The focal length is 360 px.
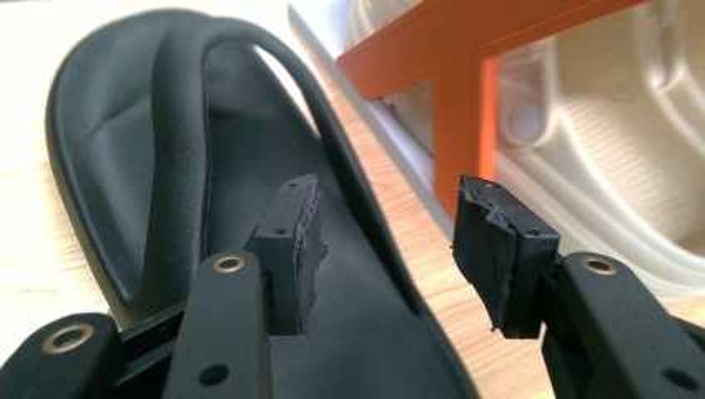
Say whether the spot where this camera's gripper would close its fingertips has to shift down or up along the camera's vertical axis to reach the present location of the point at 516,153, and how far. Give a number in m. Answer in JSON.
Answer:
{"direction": "up", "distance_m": 0.022}

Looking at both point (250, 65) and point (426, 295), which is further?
point (250, 65)

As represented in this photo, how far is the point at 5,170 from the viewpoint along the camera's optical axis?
165 mm

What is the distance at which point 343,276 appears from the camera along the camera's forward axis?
0.169 meters

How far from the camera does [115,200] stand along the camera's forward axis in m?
0.152

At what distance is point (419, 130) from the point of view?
0.660 feet

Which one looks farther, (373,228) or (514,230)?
(373,228)

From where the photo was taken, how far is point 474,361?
16.2cm

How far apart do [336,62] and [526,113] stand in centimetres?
12.2

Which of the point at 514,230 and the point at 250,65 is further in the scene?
the point at 250,65

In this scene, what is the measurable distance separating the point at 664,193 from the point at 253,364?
0.204 m

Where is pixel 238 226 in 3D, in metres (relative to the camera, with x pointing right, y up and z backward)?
(-0.053, -0.013, -0.167)

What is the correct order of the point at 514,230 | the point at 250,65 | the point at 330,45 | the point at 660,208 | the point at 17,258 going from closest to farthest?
the point at 514,230 < the point at 17,258 < the point at 660,208 < the point at 250,65 < the point at 330,45

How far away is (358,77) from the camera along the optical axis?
0.212 meters

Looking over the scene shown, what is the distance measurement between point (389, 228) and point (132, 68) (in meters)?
0.153

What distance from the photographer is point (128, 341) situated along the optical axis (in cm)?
6.2

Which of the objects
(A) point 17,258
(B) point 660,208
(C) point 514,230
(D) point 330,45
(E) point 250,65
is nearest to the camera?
(C) point 514,230

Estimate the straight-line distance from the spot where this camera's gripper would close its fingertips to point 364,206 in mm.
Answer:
75

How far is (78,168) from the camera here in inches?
6.03

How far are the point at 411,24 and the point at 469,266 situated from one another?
0.114 meters

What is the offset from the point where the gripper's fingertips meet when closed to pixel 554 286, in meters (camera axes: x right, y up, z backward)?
(0.031, -0.015, 0.040)

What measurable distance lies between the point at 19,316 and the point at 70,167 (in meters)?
0.061

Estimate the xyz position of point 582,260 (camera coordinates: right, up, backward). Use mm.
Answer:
(45, -12, -70)

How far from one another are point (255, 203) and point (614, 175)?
0.582 ft

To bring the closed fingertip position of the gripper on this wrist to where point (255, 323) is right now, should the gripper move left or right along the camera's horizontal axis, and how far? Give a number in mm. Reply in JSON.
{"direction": "left", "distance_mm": 25}

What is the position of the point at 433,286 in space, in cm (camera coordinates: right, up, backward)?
(3.9, -4.3, -17.6)

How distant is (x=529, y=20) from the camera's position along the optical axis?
11.5 cm
